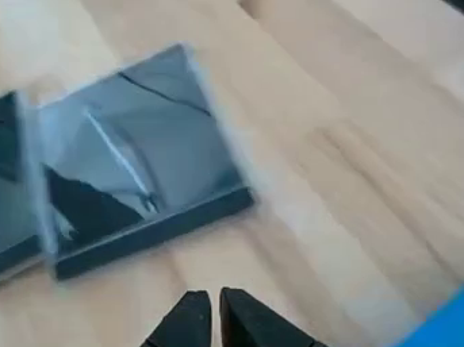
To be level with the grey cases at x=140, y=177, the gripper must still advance 16.6 centimetres.
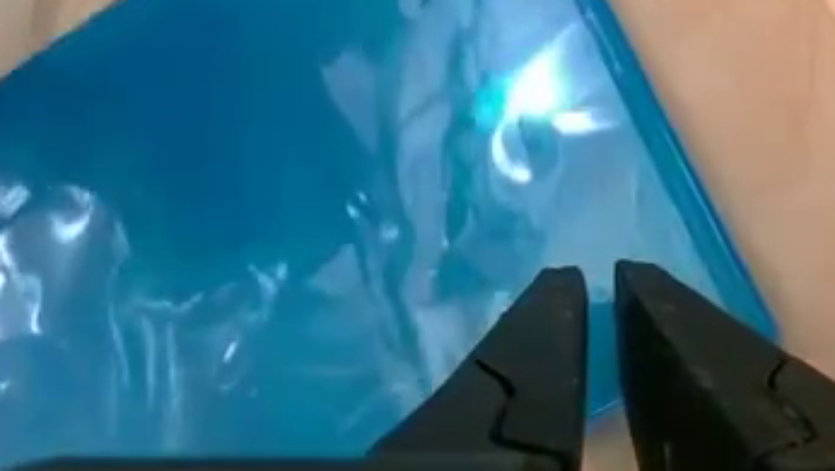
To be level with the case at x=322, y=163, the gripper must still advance 6.9 centimetres.
